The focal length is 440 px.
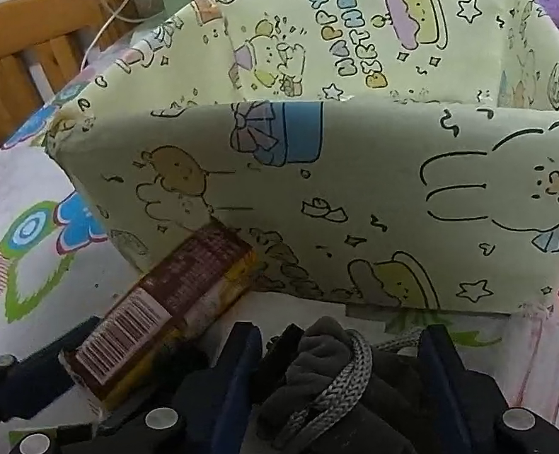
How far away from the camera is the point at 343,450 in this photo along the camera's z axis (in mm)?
94

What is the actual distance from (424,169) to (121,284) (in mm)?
170

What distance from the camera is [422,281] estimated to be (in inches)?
5.95

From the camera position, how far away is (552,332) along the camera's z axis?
129 millimetres

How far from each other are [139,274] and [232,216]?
95 mm

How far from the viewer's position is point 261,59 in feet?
0.859

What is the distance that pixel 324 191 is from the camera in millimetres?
133

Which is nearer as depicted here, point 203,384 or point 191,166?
point 203,384

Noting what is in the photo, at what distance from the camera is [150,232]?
0.173m

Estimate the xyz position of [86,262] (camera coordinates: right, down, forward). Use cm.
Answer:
(-11.5, 2.0, 24.1)

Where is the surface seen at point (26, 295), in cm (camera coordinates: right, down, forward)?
(-15.6, 4.1, 23.3)

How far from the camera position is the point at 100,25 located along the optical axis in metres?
0.606

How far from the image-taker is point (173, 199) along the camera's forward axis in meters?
0.157

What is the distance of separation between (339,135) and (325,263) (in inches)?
2.30

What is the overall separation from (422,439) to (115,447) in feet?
0.247

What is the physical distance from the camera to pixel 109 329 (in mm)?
125

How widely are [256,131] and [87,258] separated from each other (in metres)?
0.169

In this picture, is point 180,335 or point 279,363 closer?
point 279,363

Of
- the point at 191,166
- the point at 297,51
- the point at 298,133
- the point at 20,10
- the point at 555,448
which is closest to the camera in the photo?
the point at 555,448

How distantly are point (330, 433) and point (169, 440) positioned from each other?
41mm

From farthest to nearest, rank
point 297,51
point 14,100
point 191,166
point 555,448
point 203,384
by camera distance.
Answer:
point 14,100 → point 297,51 → point 191,166 → point 203,384 → point 555,448

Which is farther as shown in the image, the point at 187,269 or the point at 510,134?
the point at 187,269

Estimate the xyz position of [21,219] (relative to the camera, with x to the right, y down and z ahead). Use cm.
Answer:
(-19.9, -0.5, 29.3)
